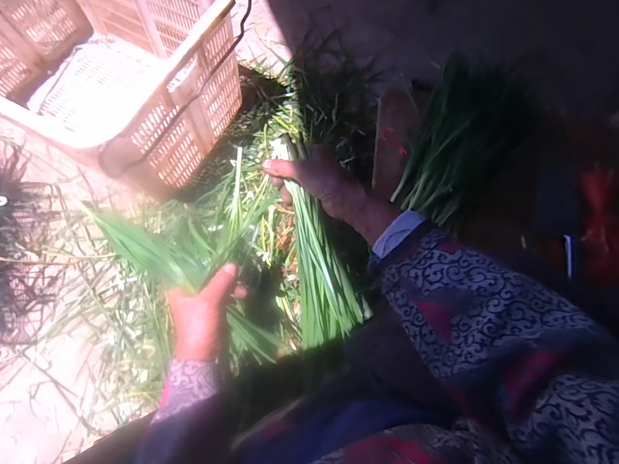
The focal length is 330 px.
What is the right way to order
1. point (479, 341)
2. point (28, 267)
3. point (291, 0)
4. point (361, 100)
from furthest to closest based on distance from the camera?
point (291, 0), point (361, 100), point (28, 267), point (479, 341)

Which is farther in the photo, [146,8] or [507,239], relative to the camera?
[146,8]

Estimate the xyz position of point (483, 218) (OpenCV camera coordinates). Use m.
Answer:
(0.338, -0.026, 0.640)

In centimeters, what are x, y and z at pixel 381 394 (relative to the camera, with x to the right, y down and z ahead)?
(7.5, 16.8, 34.0)

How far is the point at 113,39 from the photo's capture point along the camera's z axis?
1.102 meters

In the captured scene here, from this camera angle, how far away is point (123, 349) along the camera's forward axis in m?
0.779

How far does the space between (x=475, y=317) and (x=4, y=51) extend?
1342 mm

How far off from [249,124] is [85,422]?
0.852m

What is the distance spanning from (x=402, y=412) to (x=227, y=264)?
0.848 feet

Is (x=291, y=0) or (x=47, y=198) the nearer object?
(x=47, y=198)

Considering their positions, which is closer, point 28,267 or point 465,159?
point 465,159

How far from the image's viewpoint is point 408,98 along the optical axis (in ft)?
2.317

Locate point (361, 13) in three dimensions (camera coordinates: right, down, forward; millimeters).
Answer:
(195, -822, 1238)

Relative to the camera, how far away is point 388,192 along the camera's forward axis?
2.029 ft

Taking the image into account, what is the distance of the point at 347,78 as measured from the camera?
3.710ft

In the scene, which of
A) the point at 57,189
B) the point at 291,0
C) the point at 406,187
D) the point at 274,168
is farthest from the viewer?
the point at 291,0

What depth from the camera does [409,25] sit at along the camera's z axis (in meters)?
1.221

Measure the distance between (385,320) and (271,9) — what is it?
123.2 cm

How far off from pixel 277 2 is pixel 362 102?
524 mm

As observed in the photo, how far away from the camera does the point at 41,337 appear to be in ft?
2.590

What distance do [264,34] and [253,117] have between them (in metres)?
0.377

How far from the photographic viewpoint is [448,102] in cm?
67.2

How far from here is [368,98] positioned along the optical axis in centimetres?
109.3
